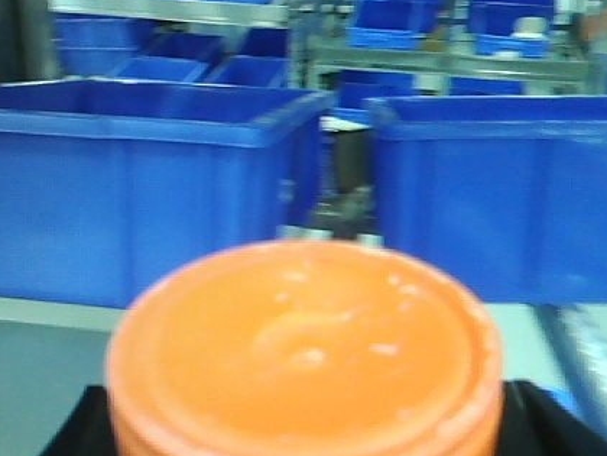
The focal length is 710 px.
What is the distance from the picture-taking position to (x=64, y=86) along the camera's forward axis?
81.9cm

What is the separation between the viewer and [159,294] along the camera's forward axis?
0.310ft

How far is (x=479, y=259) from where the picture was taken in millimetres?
668

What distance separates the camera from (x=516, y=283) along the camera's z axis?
67.3 cm

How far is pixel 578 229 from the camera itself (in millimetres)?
654

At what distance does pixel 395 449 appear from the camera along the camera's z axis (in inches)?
2.76

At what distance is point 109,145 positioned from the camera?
541 millimetres

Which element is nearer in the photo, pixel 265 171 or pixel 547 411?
pixel 547 411

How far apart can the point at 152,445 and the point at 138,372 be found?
0.01 metres

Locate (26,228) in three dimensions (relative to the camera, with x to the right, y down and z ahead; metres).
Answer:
(-0.222, 0.000, 0.573)

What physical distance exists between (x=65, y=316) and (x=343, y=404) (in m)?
0.53

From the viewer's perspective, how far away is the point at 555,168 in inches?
25.11

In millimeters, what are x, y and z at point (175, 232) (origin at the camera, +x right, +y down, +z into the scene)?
(-100, 3, 556)

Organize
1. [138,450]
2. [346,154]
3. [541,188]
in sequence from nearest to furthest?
1. [138,450]
2. [541,188]
3. [346,154]

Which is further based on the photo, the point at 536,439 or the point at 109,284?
the point at 109,284

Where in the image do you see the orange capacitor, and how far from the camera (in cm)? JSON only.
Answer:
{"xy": [304, 346], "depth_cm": 8.3}

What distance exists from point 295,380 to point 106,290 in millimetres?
525

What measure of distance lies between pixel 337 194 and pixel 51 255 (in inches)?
18.84
